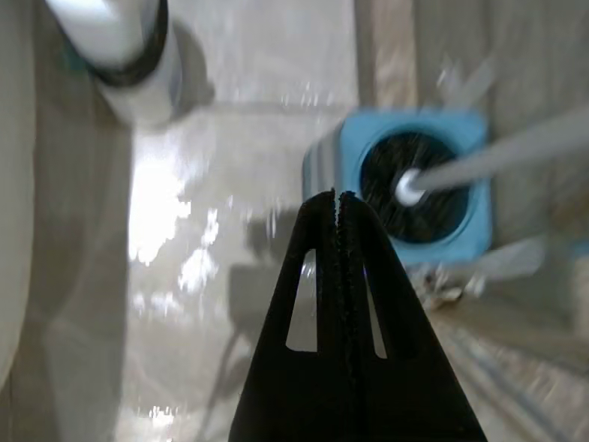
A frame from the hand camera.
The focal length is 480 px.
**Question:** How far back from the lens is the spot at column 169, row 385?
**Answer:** 45.6 cm

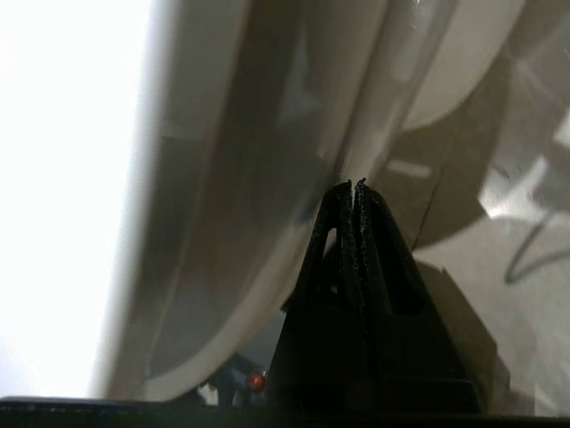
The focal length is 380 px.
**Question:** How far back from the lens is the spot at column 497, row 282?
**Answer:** 48.4 cm

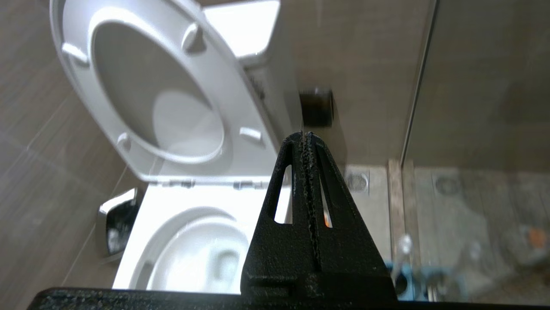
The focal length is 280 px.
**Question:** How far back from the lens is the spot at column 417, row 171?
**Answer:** 103.5 cm

